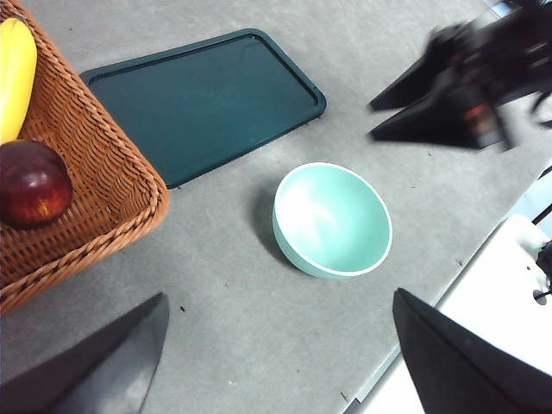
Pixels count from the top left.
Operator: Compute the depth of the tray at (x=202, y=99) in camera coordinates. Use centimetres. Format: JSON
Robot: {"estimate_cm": 45.9}
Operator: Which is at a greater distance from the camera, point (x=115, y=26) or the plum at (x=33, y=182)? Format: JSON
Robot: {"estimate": "point (x=115, y=26)"}
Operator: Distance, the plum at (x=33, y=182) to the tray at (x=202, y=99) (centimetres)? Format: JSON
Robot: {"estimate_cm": 22.5}
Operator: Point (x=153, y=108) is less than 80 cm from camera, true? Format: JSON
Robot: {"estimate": true}
